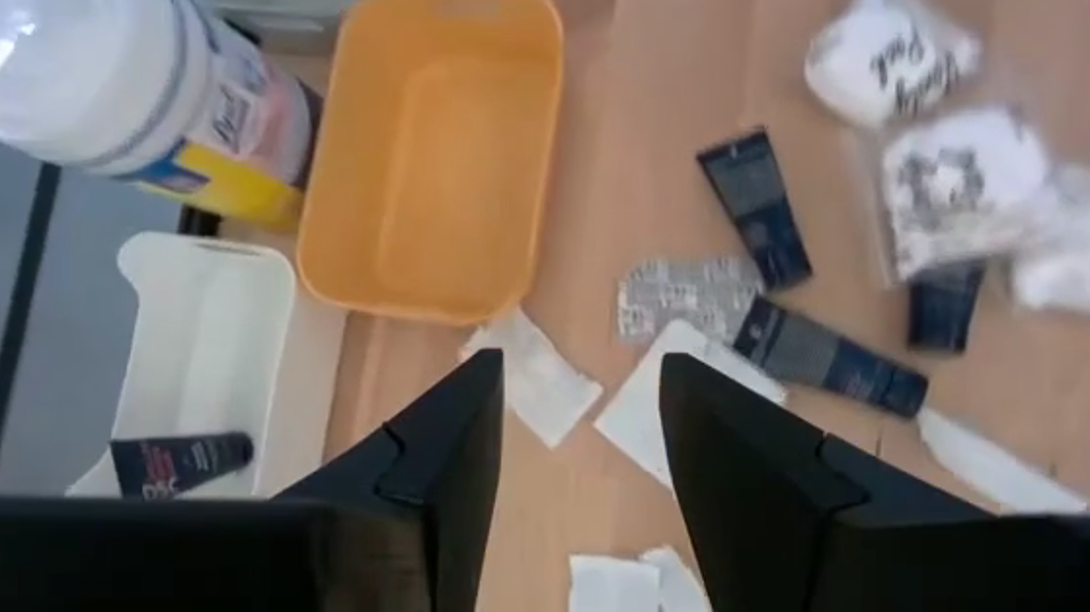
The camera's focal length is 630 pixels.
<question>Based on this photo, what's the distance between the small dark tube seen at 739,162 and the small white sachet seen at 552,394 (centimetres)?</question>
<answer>19.1 centimeters</answer>
